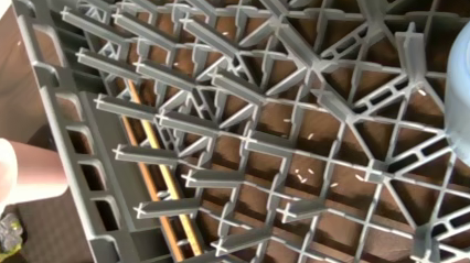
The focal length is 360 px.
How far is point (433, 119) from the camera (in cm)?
24.4
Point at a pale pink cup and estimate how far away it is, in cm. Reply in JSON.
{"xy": [23, 175], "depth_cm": 39.5}
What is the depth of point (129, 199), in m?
0.348
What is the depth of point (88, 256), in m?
0.441
